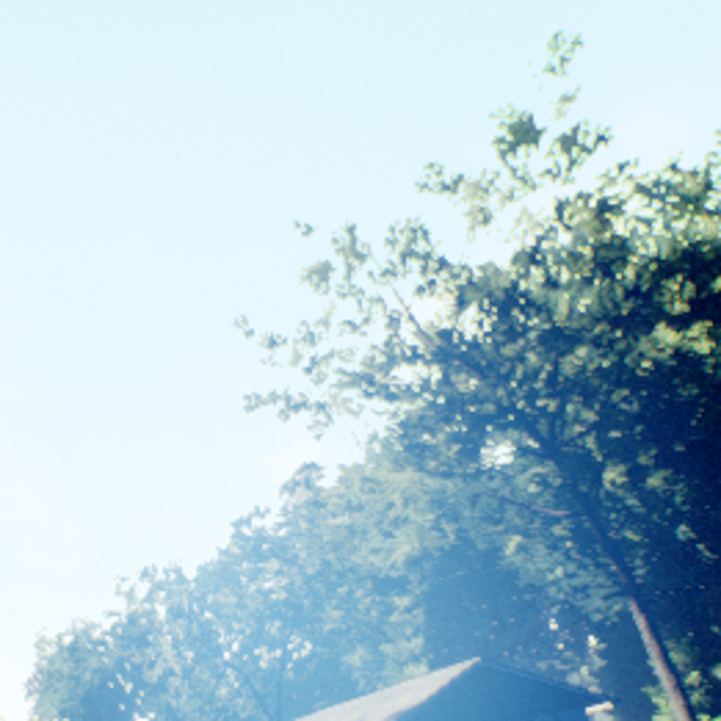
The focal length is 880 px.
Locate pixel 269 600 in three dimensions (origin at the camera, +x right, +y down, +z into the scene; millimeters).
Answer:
(-5892, 15816, 55480)

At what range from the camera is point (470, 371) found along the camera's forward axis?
37.3 meters

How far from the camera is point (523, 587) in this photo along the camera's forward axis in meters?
77.7

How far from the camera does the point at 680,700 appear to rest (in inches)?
1374

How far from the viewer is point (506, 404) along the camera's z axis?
3736cm

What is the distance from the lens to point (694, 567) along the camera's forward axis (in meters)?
64.3

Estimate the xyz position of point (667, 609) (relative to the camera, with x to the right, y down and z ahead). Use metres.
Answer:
(22.08, 19.03, 68.00)

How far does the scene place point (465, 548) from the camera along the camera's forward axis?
80.9 metres

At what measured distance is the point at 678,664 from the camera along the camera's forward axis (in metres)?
65.6

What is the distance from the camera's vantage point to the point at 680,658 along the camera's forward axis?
65.2m

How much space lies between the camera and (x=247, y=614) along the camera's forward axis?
5212 centimetres
